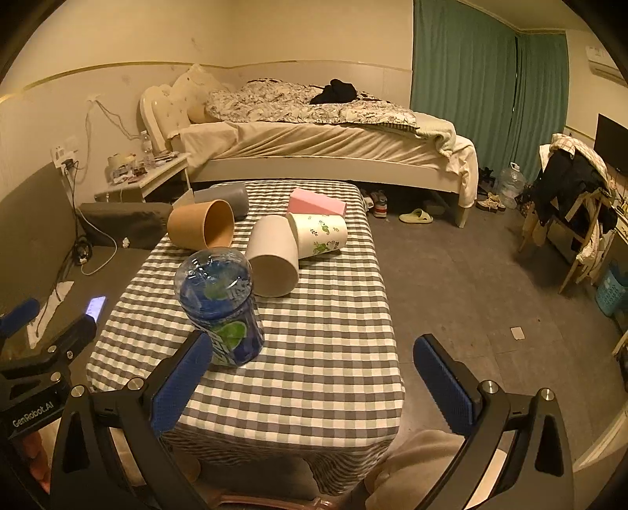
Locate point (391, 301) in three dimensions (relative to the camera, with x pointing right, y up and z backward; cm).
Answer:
(32.6, -15.6, -96.3)

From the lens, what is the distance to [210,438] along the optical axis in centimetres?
17.3

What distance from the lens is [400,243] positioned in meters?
1.283

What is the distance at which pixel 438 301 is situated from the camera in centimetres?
95.1

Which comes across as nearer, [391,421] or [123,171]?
[391,421]

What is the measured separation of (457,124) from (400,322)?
2757 mm

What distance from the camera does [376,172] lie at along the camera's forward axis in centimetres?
127.1

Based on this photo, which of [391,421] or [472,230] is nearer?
[391,421]

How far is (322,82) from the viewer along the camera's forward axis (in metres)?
2.101

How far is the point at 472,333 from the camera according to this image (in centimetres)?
81.0

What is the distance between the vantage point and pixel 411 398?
2.108 ft

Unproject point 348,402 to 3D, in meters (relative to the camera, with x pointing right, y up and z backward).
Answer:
(0.033, -0.132, -0.201)

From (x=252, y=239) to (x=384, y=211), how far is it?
51.48 inches

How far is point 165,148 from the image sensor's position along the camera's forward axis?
1.222 metres

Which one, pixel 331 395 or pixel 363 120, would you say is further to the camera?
pixel 363 120

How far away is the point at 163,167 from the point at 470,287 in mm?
1636

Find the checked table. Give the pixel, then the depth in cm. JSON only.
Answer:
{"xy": [314, 353], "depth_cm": 24.5}

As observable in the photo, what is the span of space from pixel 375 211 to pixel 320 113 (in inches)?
27.42
